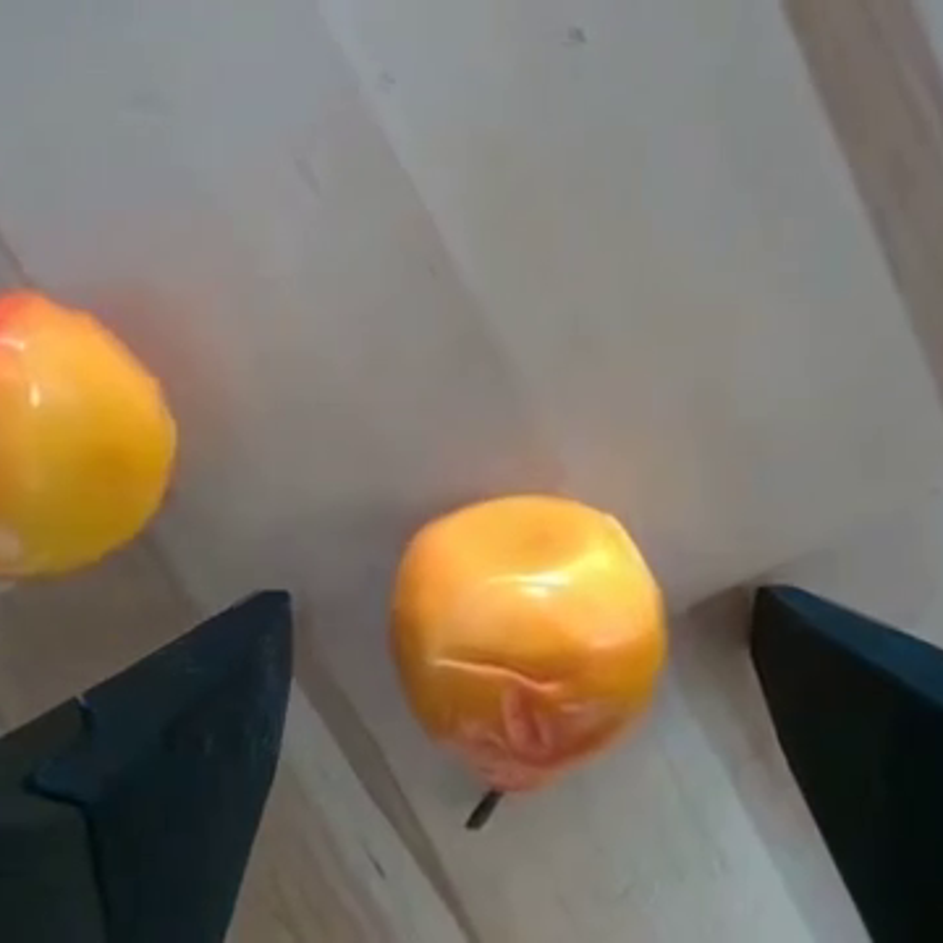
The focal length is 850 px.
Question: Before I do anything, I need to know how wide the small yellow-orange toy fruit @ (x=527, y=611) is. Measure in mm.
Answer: 30 mm

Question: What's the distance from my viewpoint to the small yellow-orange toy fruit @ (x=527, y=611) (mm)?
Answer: 88 mm

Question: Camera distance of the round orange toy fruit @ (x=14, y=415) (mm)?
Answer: 83 mm

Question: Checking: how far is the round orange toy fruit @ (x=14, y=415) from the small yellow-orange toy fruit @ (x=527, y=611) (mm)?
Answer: 55 mm

